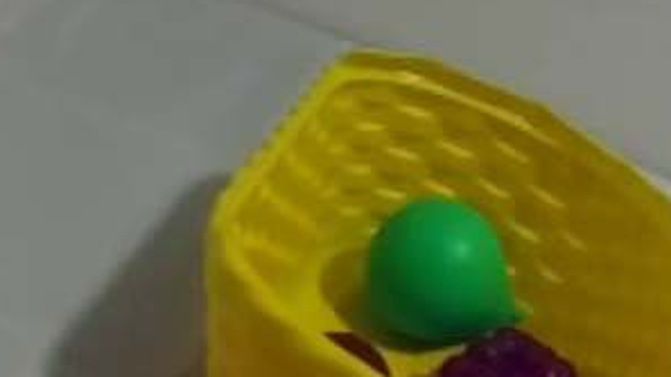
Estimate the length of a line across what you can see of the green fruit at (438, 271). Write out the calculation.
Physical span ≈ 6.6 cm
Endpoints: (365, 293), (504, 253)
Span in the image = √((504 - 365)² + (293 - 253)²) = 145 px
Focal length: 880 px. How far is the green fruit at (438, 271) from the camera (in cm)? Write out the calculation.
Distance from the camera = focal length × physical span / span in the image = 880 × 6.6 / 145 = 40.1 cm
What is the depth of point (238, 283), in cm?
25.0
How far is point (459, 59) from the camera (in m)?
0.648
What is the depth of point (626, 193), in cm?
41.2
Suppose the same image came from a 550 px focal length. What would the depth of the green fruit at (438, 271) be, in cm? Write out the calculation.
Distance from the camera = focal length × physical span / span in the image = 550 × 6.6 / 145 = 25.0 cm
